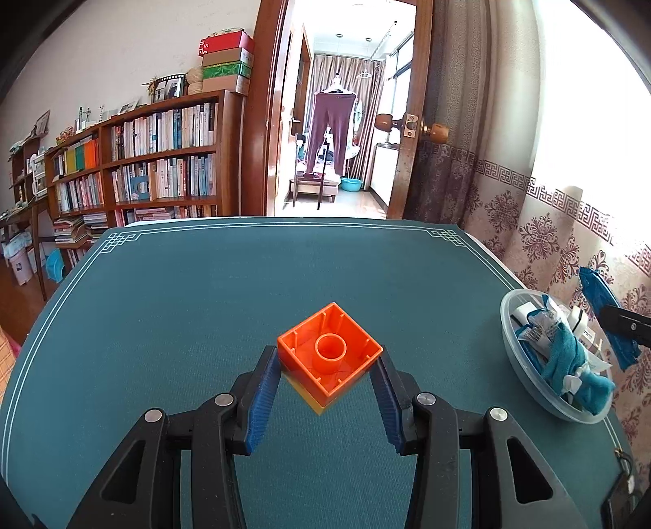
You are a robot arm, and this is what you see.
Estimate depth: the bowl near (513, 354). (Unit: centimeters) Roughly is fine. 20 centimeters.
The teal table mat near (183, 309) further away than the bookshelf near (154, 162)? Yes or no? No
Please compute the straight-line distance between the bowl near (513, 354) and the teal table mat near (183, 309). (Unit: centimeters) Roughly is fine. ~35 centimeters
